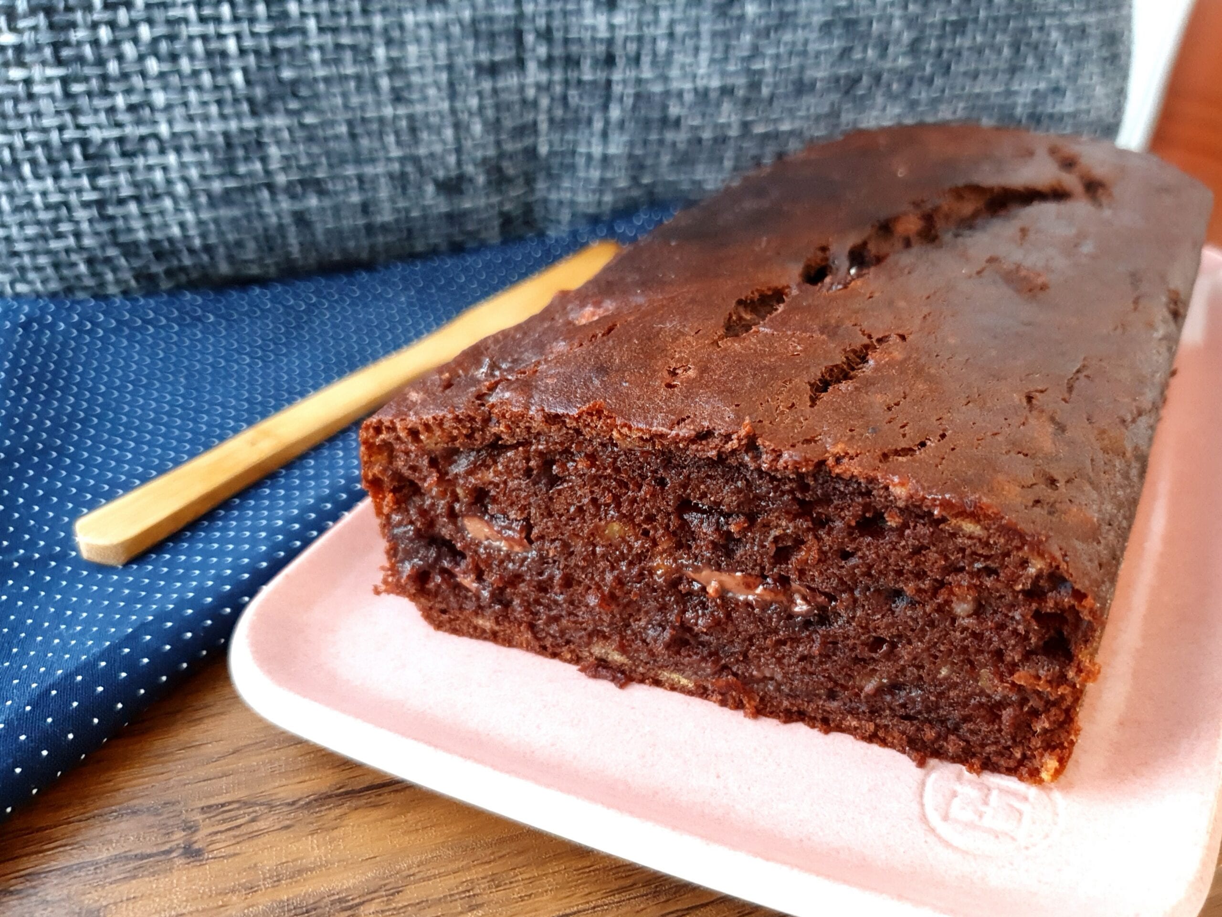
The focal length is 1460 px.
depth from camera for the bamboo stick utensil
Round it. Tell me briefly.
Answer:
28 cm or so.
